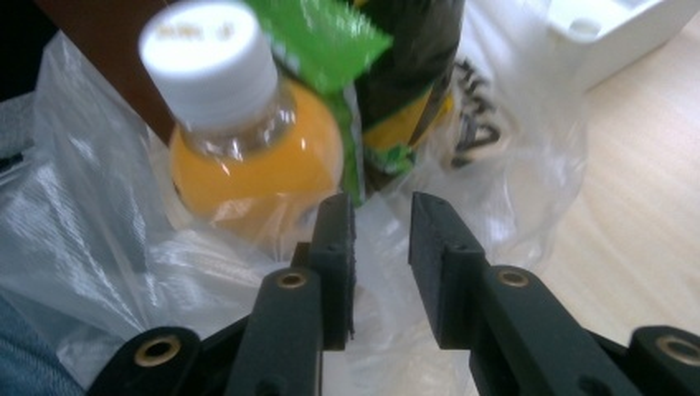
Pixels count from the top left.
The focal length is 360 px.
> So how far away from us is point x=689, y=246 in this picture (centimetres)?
The camera is 21.5 centimetres from point x=689, y=246.
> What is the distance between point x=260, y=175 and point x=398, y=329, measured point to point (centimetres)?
13.6 centimetres or so.
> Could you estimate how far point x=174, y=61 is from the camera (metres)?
The camera is 0.082 metres from point x=174, y=61.
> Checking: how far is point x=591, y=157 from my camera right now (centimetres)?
It's roughly 25.0 centimetres from the lens.
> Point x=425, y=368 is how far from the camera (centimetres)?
It's 19.5 centimetres away.
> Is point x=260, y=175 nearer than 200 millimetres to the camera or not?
Yes.
